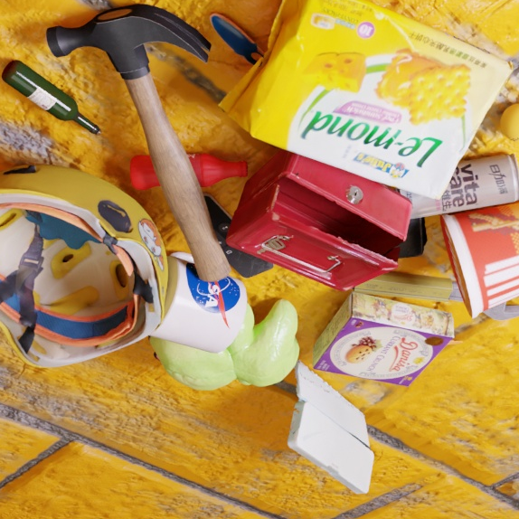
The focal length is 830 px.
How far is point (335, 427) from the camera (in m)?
1.177
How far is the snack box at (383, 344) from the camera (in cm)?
110.5
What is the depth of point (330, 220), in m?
0.825
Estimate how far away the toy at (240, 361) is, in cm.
106.4
